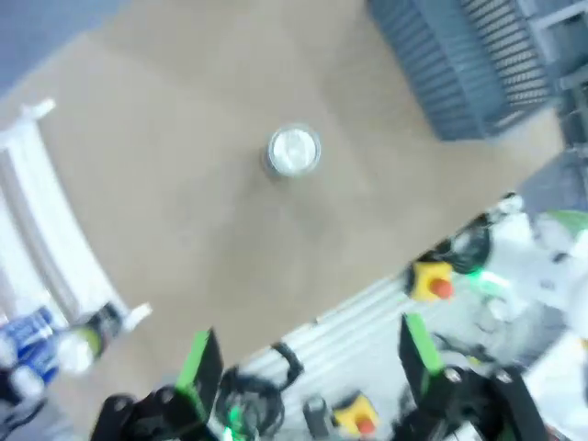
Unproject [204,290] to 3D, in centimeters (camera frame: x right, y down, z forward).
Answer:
(-14.2, 7.9, 47.3)

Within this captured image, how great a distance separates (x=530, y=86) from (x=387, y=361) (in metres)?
0.652

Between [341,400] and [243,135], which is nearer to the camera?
[243,135]

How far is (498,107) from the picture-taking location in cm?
51.9

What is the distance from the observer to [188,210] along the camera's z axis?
452 millimetres

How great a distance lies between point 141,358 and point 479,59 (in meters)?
0.792

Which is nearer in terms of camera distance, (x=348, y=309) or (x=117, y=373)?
(x=117, y=373)

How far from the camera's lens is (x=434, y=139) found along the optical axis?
50.6 cm

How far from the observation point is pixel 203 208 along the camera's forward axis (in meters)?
0.456

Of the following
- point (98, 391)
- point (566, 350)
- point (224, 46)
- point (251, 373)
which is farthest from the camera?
point (566, 350)

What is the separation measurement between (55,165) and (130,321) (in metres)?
0.264

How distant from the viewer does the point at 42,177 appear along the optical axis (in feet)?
1.287

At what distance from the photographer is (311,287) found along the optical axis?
50.5cm

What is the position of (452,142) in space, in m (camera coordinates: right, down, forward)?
(0.260, -0.161, 0.513)

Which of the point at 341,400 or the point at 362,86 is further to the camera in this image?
the point at 341,400

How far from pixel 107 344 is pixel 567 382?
113.8cm

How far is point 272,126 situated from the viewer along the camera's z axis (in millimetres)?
456

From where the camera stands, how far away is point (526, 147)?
549 millimetres

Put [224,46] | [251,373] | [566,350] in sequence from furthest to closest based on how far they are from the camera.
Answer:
[566,350] → [251,373] → [224,46]

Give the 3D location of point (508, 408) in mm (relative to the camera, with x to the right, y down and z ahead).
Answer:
(67, 55, 83)

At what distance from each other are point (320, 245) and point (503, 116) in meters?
0.416

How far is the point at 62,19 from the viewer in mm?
1043

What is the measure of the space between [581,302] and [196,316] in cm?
65.2
